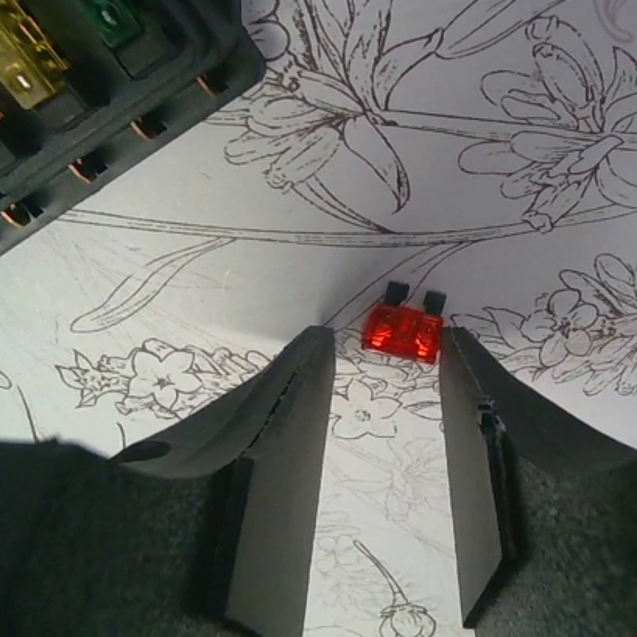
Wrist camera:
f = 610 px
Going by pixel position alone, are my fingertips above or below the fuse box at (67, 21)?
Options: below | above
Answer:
below
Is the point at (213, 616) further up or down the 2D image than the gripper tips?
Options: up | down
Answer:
down
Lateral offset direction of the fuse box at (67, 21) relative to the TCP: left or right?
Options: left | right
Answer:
left
